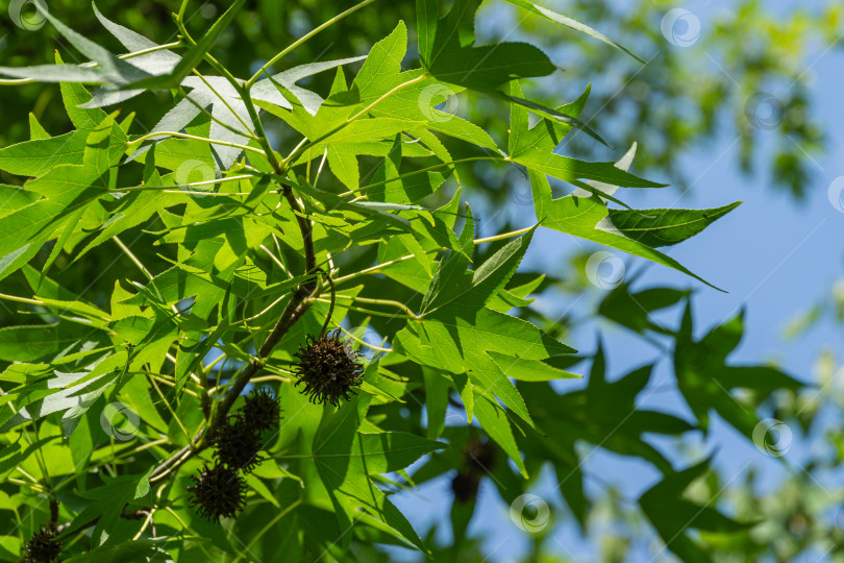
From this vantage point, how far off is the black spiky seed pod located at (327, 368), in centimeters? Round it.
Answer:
about 49 cm
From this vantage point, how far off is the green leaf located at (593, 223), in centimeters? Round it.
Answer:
about 48 cm
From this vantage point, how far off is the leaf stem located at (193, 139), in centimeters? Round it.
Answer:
about 45 cm
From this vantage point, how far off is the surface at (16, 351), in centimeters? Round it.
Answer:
about 52 cm
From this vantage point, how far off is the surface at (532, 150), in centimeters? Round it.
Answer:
about 47 cm
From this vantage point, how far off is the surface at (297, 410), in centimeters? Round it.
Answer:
about 54 cm
